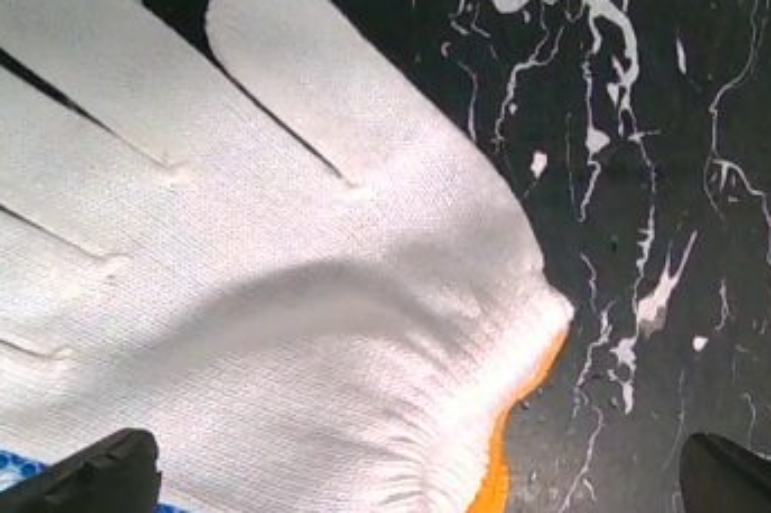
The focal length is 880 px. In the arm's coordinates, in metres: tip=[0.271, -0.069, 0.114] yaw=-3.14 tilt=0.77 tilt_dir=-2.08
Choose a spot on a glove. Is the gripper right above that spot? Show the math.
Glove: at (308, 294)
Spot straight below the gripper: (298, 362)
Gap right in the image: about 0.008 m
Gap up in the image: about 0.013 m
Image right, in the arm's axes = (cos(yaw), sin(yaw)) = (cos(-3.14), sin(-3.14)) = (-1.000, -0.002)
Image up, in the arm's axes = (-sin(yaw), cos(yaw)) = (0.002, -1.000)
Move = gap right * image right + gap up * image up = 0.008 * (-1.000, -0.002) + 0.013 * (0.002, -1.000) = (-0.008, -0.013) m
New position = tip + move = (0.271, -0.069) + (-0.008, -0.013) = (0.263, -0.082) m
Length of the move = sqrt((-0.008)^2 + (-0.013)^2) = 0.015 m
Lined up (within 0.02 m)? 0.015 < 0.02, so yes
